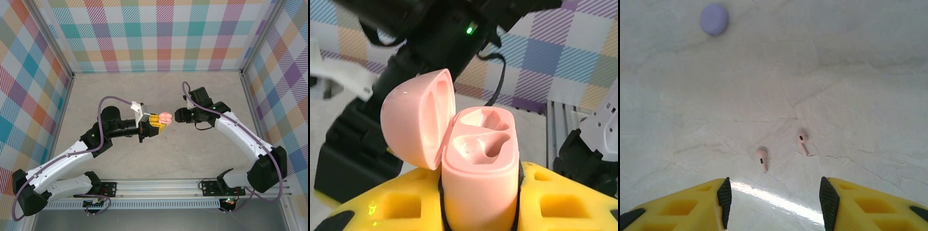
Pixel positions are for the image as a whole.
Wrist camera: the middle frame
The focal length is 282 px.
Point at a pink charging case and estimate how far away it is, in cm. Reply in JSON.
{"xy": [481, 177], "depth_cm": 6.4}
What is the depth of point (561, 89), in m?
0.745
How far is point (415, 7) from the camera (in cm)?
19.6
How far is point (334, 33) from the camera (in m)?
0.803
